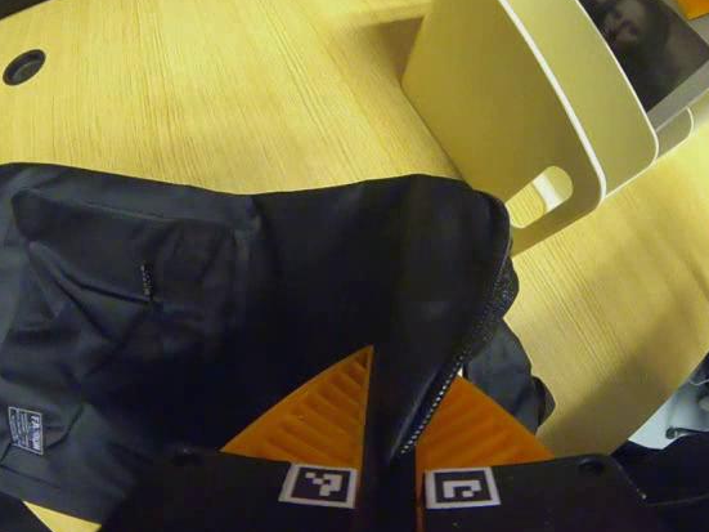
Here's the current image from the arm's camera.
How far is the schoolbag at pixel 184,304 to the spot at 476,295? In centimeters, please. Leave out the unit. 22.7
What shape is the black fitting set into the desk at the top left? Round
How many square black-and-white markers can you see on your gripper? Two
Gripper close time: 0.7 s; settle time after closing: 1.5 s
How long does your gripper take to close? 0.7 s
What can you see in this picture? A dark zippered bag lies on a light wooden desk between my orange gripper fingers, with a cream-coloured holder standing behind it.
